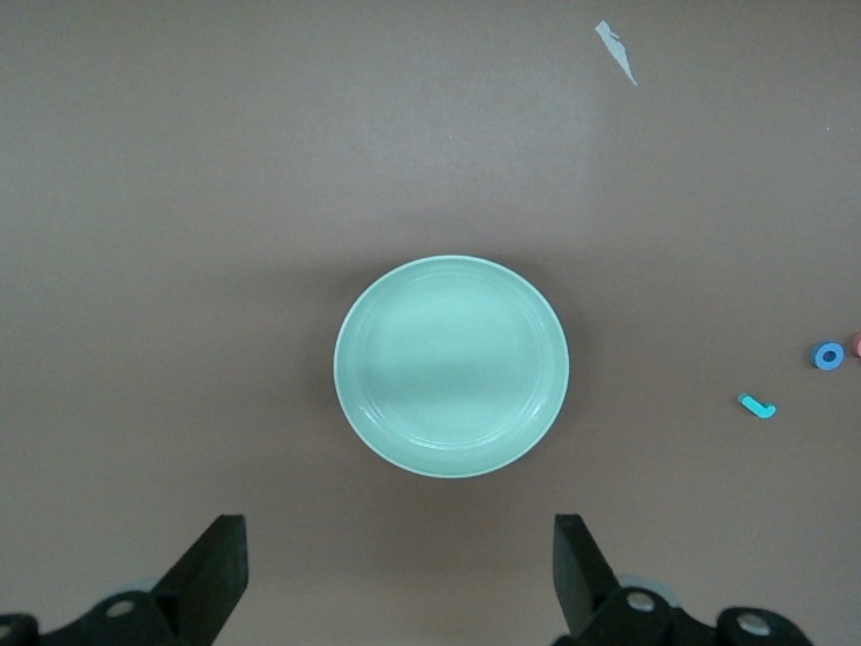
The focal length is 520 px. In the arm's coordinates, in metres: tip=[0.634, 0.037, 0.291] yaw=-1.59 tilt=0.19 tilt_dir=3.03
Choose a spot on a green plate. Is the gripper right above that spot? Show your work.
Green plate: at (452, 350)
Going straight down, the gripper lands at: (428, 307)
Gap right in the picture ≈ 0.021 m
Gap up in the picture ≈ -0.040 m
Picture right, in the arm's axes = (cos(yaw), sin(yaw)) = (cos(-1.59), sin(-1.59)) = (-0.019, -1.000)
Picture up, in the arm's axes = (-sin(yaw), cos(yaw)) = (1.000, -0.019)
Move = gap right · picture right + gap up · picture up = 0.021 · (-0.019, -1.000) + (-0.040) · (1.000, -0.019) = (-0.040, -0.020) m
Goal = tip + move = (0.634, 0.037) + (-0.040, -0.020) = (0.594, 0.017) m
Length of the move = √((-0.040)² + (-0.020)²) = 0.045 m
Lined up (within 0.02 m)? 0.045 ≥ 0.02, so no
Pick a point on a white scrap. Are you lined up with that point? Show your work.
White scrap: at (614, 46)
Going straight down, the gripper lands at: (428, 307)
Gap right in the picture ≈ 0.148 m
Gap up in the picture ≈ 0.202 m
Picture right, in the arm's axes = (cos(yaw), sin(yaw)) = (cos(-1.59), sin(-1.59)) = (-0.019, -1.000)
Picture up, in the arm's axes = (-sin(yaw), cos(yaw)) = (1.000, -0.019)
Move = gap right · picture right + gap up · picture up = 0.148 · (-0.019, -1.000) + 0.202 · (1.000, -0.019) = (0.199, -0.152) m
Goal = tip + move = (0.634, 0.037) + (0.199, -0.152) = (0.833, -0.115) m
Length of the move = √(0.199² + (-0.152)²) = 0.250 m
Lined up (within 0.02 m)? 0.250 ≥ 0.02, so no
